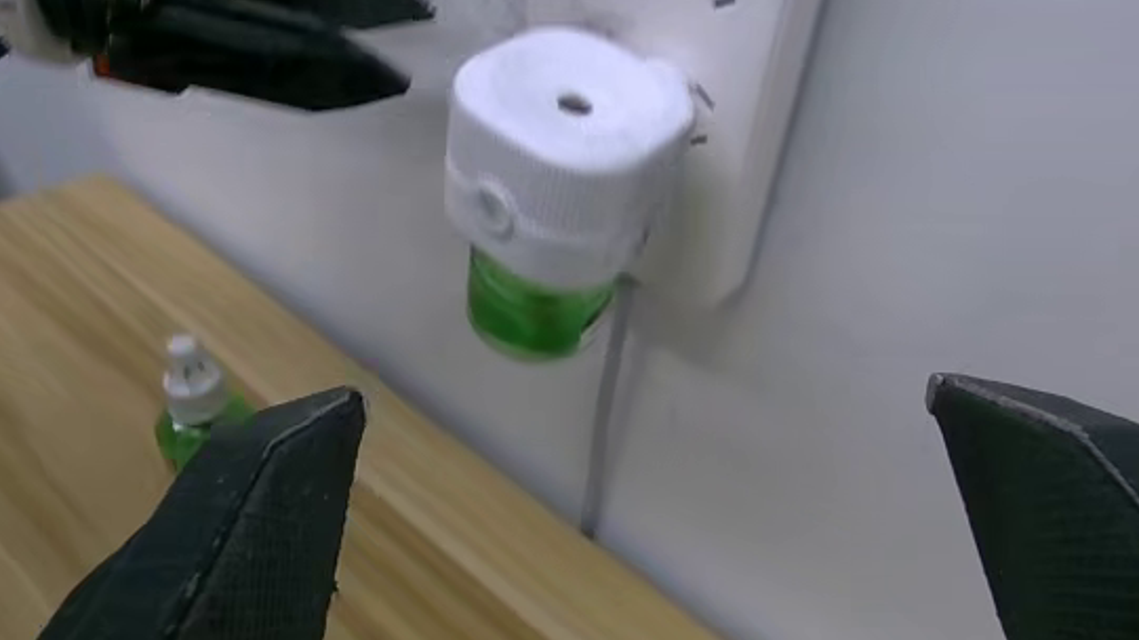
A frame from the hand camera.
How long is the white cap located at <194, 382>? 41 millimeters
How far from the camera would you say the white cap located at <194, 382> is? 393 millimeters
